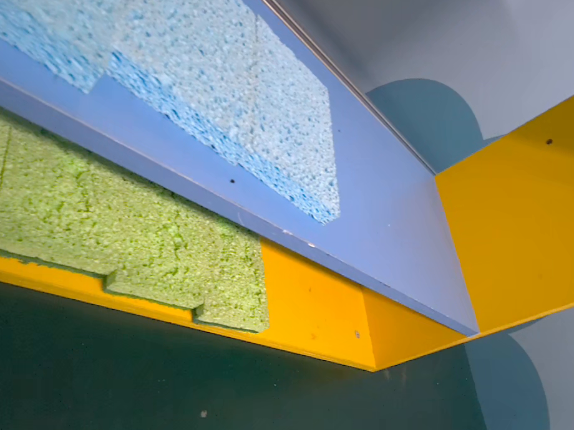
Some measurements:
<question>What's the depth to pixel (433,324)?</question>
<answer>Looks like 18.1 inches.</answer>
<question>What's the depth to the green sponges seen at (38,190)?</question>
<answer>Looks like 10.1 inches.</answer>
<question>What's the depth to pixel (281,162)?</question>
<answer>Looks like 9.3 inches.</answer>
